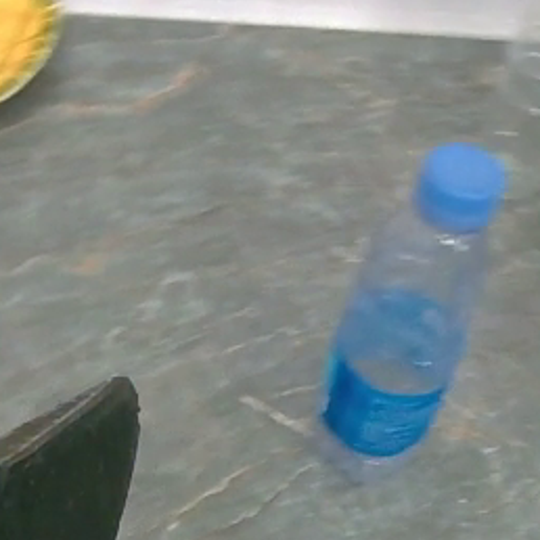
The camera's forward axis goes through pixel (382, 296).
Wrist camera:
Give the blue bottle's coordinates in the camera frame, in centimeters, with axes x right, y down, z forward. 0.8, 1.9, 35.7
